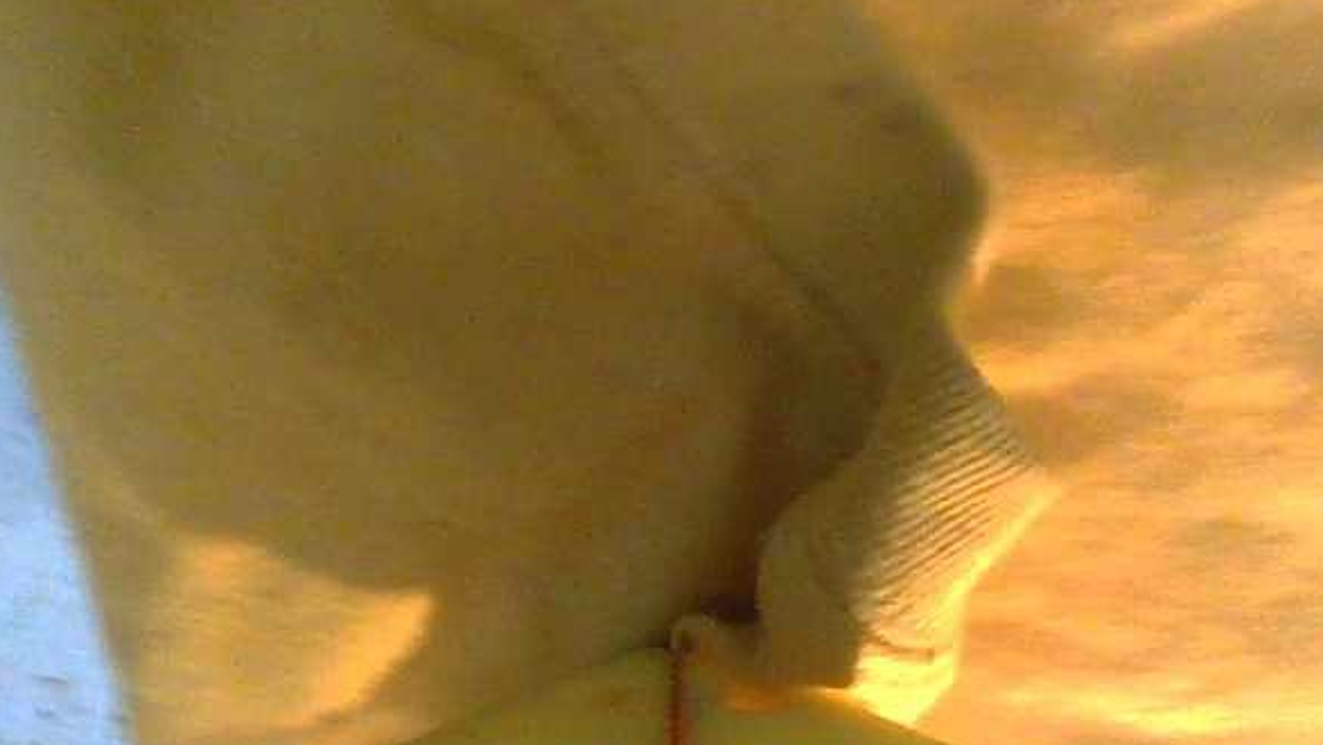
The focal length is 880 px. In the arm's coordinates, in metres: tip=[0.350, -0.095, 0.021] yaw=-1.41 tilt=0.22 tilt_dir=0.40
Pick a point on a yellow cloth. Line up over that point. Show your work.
Yellow cloth: pixel (486, 231)
Where the gripper would land: (679, 656)
Gap right in the image ≈ -0.019 m
Gap up in the image ≈ 0.049 m
Image right, in the arm's axes = (cos(yaw), sin(yaw)) = (cos(-1.41), sin(-1.41)) = (0.160, -0.987)
Image up, in the arm's axes = (-sin(yaw), cos(yaw)) = (0.987, 0.160)
Move = gap right · image right + gap up · image up = -0.019 · (0.160, -0.987) + 0.049 · (0.987, 0.160) = (0.045, 0.027) m
Target = tip + move = (0.350, -0.095) + (0.045, 0.027) = (0.395, -0.068) m
Length of the move = √(0.045² + 0.027²) = 0.052 m
Already lined up (within 0.02 m)? 0.052 ≥ 0.02, so no
